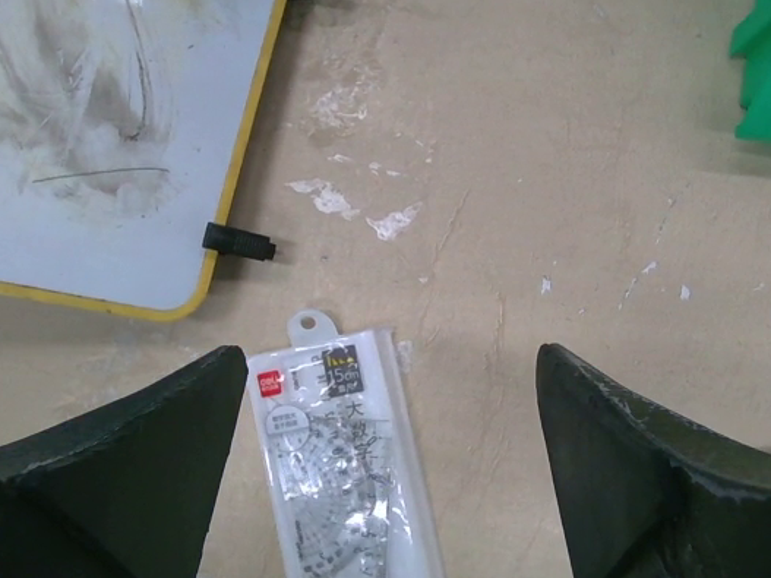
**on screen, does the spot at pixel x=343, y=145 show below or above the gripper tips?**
Above.

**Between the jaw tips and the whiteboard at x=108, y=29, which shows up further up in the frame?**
The whiteboard at x=108, y=29.

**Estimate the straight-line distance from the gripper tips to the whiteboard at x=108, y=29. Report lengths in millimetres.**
About 218 millimeters.

